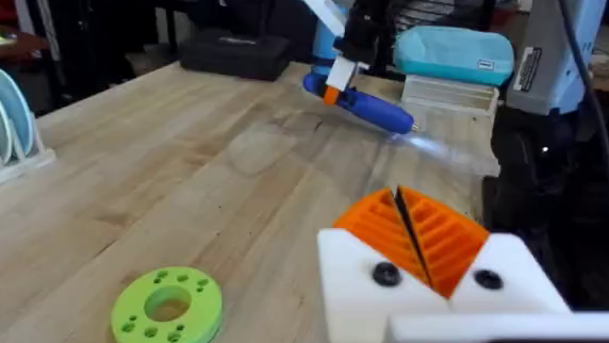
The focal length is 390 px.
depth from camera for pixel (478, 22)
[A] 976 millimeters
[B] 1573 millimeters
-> [B]
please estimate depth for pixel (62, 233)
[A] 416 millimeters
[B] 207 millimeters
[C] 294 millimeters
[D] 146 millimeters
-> [A]
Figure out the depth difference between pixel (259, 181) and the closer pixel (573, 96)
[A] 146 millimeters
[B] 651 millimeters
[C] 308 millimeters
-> [A]
